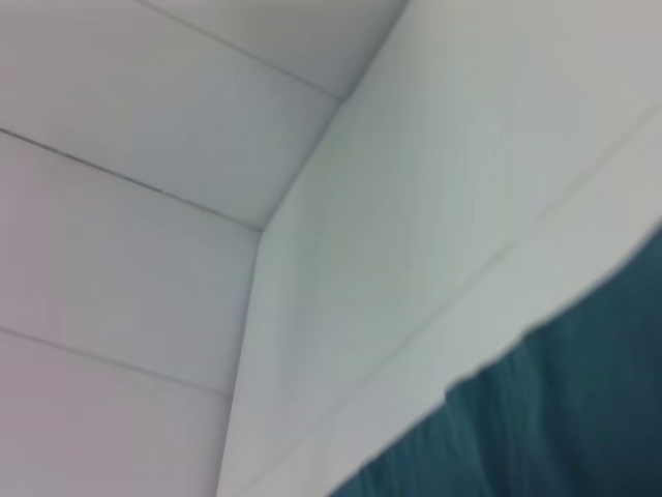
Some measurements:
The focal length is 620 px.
Input: closer one? the surface at [106, 447] / the surface at [217, 312]
a. the surface at [106, 447]
b. the surface at [217, 312]
Output: a
Input: Would you say the surface at [457, 118] is behind the surface at [232, 53], depth-wise, from the camera's view?
a. Yes
b. No
Output: b
Input: depth of the surface at [104, 31]
a. 1.035 meters
b. 0.528 meters
Output: a
